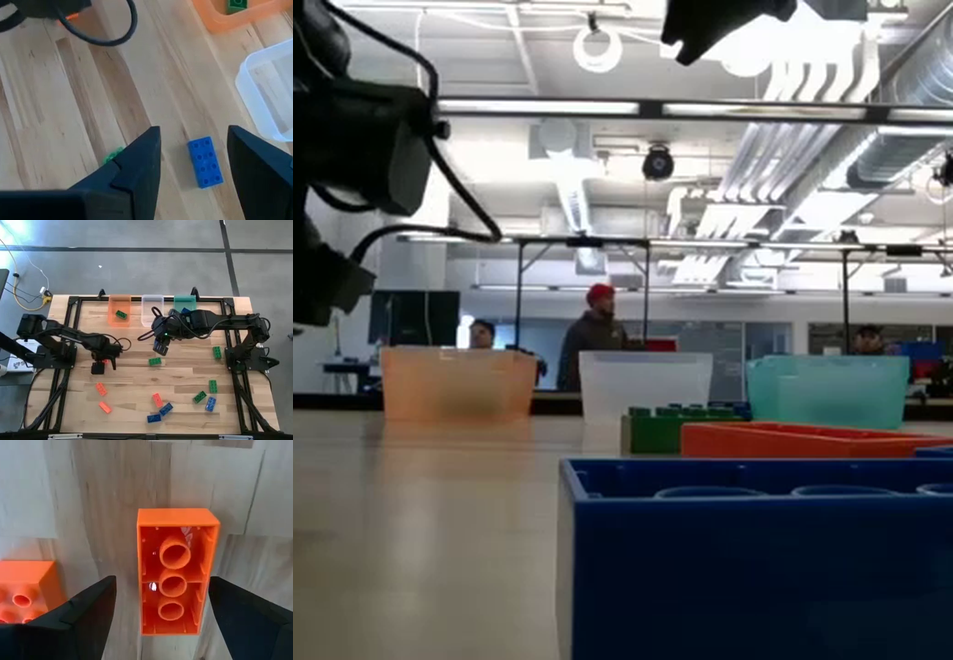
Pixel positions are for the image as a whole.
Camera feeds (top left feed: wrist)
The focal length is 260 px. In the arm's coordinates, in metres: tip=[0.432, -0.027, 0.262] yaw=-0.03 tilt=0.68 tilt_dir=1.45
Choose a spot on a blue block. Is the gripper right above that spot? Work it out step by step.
Blue block: at (205, 162)
Where the gripper would land: (166, 164)
Error right in the picture ≈ 0.053 m
Error up in the picture ≈ 0.002 m
Picture right, in the arm's axes = (cos(yaw), sin(yaw)) = (cos(-0.03), sin(-0.03)) = (1.000, -0.030)
Picture up, in the arm's axes = (-sin(yaw), cos(yaw)) = (0.030, 1.000)
Move = error right × picture right + error up × picture up = 0.053 × (1.000, -0.030) + 0.002 × (0.030, 1.000) = (0.053, 0.000) m
Target = tip + move = (0.432, -0.027) + (0.053, 0.000) = (0.485, -0.027) m
Length of the move = √(0.053² + 0.000²) = 0.053 m
Lined up (within 0.02 m)? 0.053 ≥ 0.02, so no
